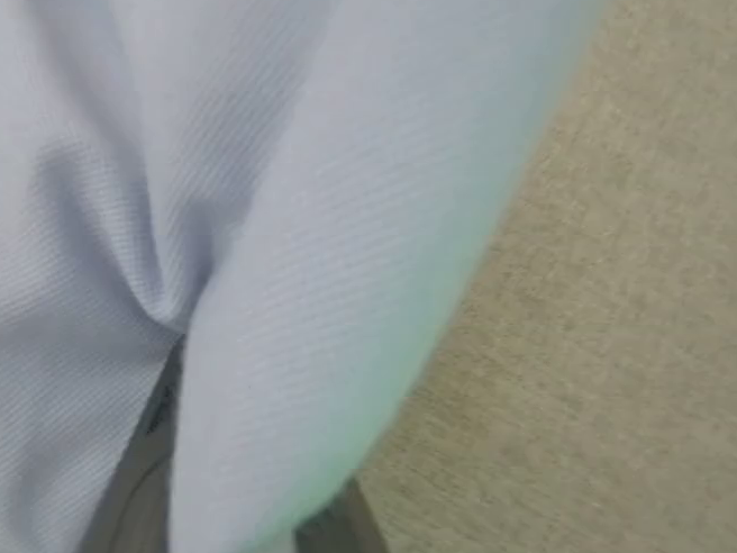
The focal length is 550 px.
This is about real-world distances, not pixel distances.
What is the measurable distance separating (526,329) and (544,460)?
0.118 ft

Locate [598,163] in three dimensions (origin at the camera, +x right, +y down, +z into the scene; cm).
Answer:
(6.9, -3.4, 19.4)

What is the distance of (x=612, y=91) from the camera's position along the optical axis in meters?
0.21

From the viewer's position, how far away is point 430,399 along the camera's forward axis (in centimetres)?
15.7

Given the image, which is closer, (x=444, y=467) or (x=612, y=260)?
(x=444, y=467)

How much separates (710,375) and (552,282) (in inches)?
2.01

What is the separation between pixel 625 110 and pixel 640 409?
9.7cm

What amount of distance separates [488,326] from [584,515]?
0.06 metres

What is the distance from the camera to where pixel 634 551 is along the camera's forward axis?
15.9 cm

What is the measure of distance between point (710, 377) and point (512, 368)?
0.06m

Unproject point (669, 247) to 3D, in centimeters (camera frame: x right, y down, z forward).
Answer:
(8.8, -0.8, 18.9)

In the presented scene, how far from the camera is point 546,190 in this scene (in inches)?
7.31

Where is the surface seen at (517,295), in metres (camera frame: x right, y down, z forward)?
(0.041, 0.006, 0.172)

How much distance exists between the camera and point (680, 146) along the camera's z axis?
0.671 ft

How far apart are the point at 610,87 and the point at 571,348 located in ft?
0.30

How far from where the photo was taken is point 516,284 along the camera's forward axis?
17.3cm

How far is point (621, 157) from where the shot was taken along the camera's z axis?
0.20m

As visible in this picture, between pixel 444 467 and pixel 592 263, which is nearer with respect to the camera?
pixel 444 467

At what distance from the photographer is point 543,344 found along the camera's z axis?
169 millimetres

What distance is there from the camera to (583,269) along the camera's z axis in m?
0.18
